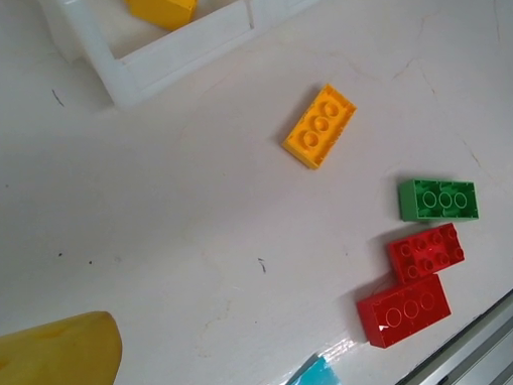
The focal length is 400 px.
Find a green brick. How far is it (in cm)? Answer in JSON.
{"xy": [438, 200], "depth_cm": 31.4}
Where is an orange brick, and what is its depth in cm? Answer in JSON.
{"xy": [319, 126], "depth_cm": 30.2}
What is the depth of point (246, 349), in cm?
25.1
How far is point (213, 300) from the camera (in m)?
0.250
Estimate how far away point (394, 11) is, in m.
0.373
